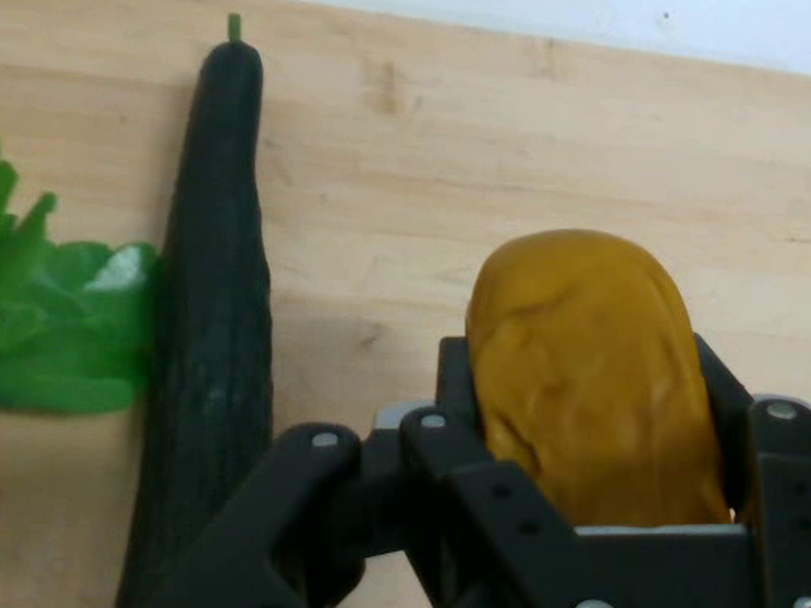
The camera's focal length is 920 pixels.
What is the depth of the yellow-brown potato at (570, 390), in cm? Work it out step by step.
Real size: about 3.9 cm
Endpoints: (479, 409), (698, 364)
Apparent size = sqrt((698 - 479)^2 + (409 - 364)^2) = 224 px
Distance = focal length * real size / apparent size = 920 * 3.9 / 224 = 16.0 cm
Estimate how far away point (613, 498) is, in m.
0.149
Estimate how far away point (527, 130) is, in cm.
34.6
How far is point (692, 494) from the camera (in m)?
0.149
